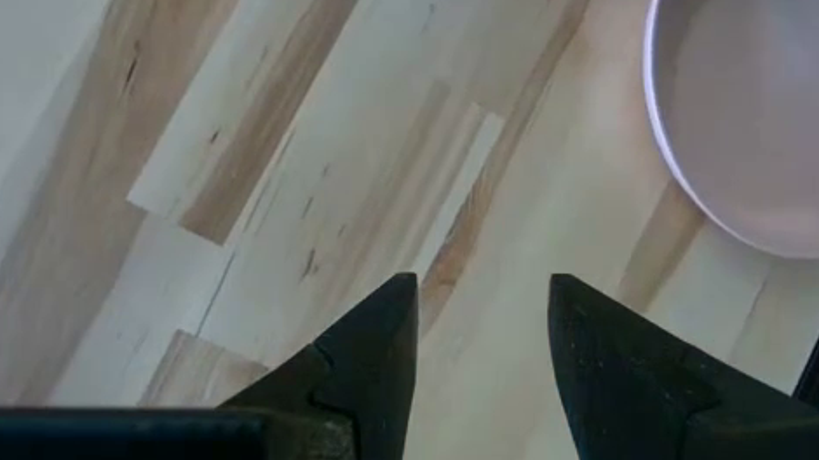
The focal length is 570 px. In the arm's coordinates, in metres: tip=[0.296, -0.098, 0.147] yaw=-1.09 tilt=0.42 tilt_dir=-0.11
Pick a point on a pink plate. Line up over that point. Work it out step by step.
Pink plate: pixel (786, 46)
Spot straight below the gripper: (379, 243)
Error right in the image: about 0.226 m
Error up in the image: about 0.105 m
Image right, in the arm's axes = (cos(yaw), sin(yaw)) = (cos(-1.09), sin(-1.09)) = (0.462, -0.887)
Image up, in the arm's axes = (-sin(yaw), cos(yaw)) = (0.887, 0.462)
Move = error right * image right + error up * image up = 0.226 * (0.462, -0.887) + 0.105 * (0.887, 0.462) = (0.198, -0.152) m
Target = tip + move = (0.296, -0.098) + (0.198, -0.152) = (0.494, -0.250) m
Distance to move = sqrt(0.198^2 + (-0.152)^2) = 0.250 m
Lined up before the move (within 0.02 m)? 0.250 >= 0.02, so no
